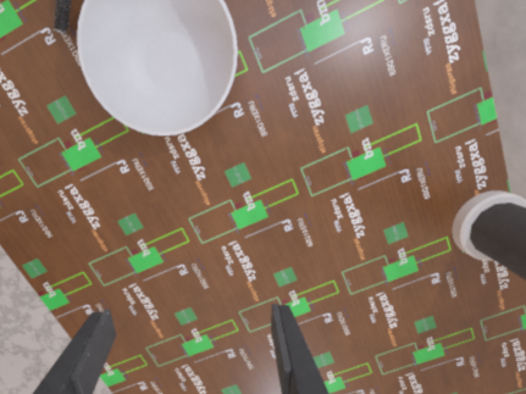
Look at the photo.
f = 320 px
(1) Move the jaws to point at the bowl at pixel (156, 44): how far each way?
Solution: left: 6.4 cm, up: 9.8 cm
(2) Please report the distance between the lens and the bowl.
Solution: approximately 35.7 cm
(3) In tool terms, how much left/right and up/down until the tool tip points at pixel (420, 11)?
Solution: right: 22.2 cm, up: 12.9 cm
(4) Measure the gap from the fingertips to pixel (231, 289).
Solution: approximately 35.5 cm
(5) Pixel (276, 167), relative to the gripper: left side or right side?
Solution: right
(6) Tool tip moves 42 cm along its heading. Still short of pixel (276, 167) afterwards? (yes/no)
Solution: no
